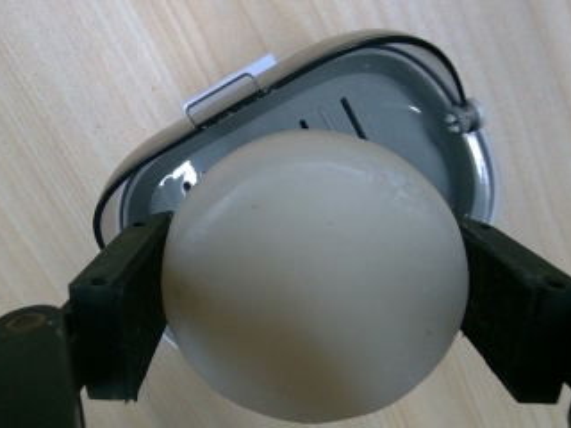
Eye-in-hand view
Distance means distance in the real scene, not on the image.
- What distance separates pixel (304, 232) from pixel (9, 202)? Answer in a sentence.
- My estimate is 16.9 cm.
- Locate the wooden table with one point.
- (4, 134)
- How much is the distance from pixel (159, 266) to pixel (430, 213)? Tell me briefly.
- Straight line: 5.8 cm.
